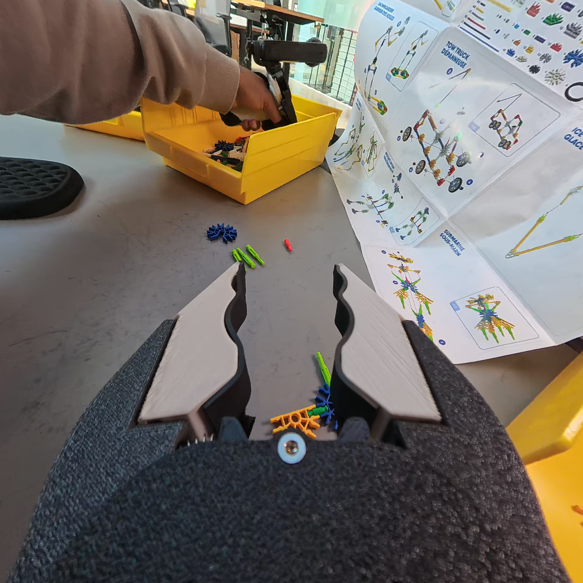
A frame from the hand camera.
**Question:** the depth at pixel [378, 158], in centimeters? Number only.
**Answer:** 44.4

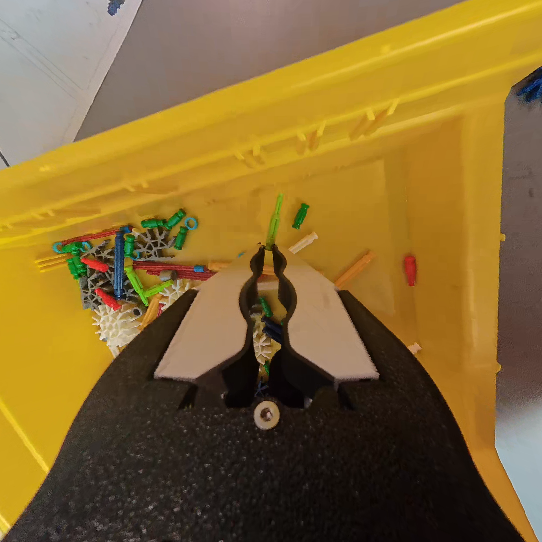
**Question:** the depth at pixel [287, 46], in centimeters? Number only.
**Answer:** 13.4

